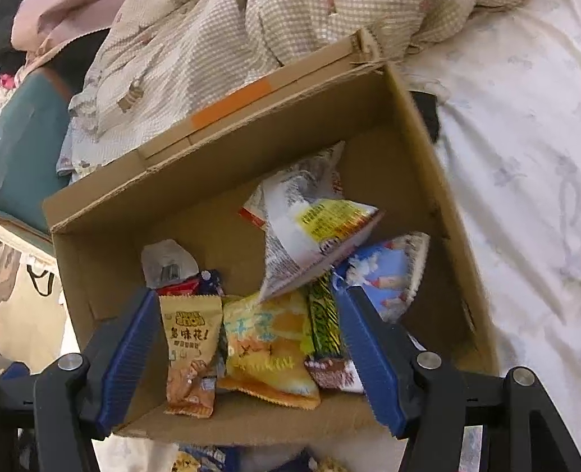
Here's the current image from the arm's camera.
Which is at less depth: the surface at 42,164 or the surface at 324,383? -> The surface at 324,383.
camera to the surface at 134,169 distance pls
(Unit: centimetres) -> 37.2 cm.
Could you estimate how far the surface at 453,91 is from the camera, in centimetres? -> 30.4 cm.
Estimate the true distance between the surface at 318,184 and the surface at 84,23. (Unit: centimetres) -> 91.3 cm.
